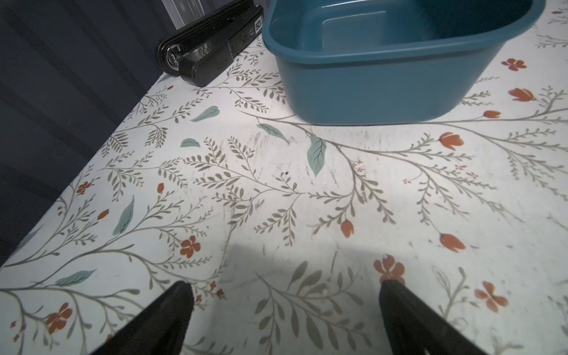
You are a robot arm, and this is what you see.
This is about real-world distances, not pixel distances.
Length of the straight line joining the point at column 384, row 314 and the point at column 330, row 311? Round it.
About 1 inch apart.
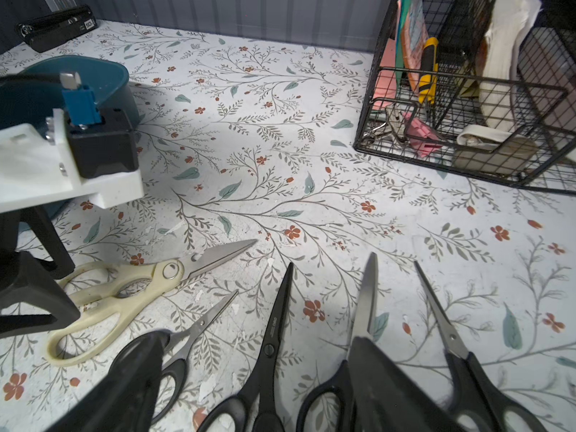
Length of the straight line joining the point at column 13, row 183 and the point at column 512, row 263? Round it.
About 15 inches apart.
